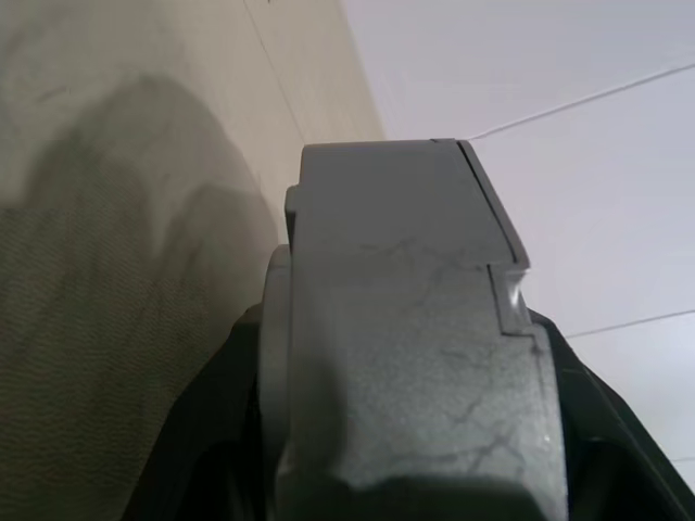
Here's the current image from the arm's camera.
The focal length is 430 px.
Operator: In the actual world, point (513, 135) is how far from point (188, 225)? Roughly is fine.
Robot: 57 cm
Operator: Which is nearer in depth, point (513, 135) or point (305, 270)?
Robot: point (305, 270)
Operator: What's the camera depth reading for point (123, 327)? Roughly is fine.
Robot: 8 cm
